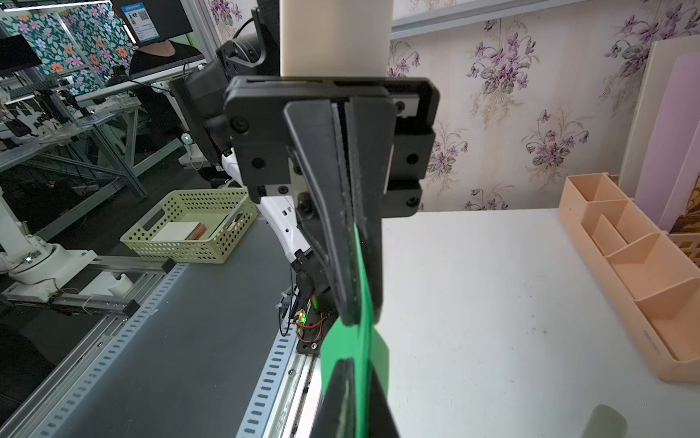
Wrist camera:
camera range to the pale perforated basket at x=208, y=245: 66.3 cm
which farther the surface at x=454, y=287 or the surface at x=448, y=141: the surface at x=448, y=141
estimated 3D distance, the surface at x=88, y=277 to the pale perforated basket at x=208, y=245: 39.1 cm
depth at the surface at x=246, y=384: 45.4 cm
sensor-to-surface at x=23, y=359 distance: 63.7 cm
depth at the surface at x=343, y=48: 12.5 cm
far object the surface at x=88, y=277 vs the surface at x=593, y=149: the surface at x=88, y=277
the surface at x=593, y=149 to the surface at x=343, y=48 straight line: 70.1 cm
